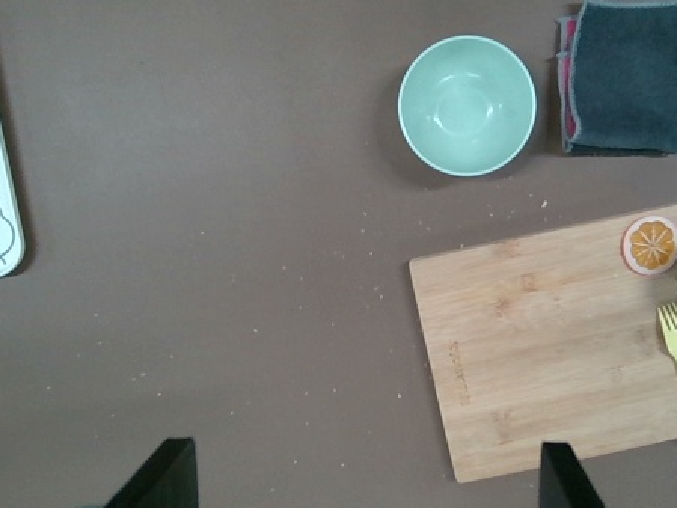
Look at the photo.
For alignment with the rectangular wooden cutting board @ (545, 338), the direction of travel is right.
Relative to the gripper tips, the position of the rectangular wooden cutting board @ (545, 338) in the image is higher.
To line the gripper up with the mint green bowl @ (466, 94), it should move 65 mm right and 153 mm up.
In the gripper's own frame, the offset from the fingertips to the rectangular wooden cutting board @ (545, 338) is 145 mm right, 81 mm down and 404 mm forward.
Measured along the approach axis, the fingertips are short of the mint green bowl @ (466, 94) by 398 mm.
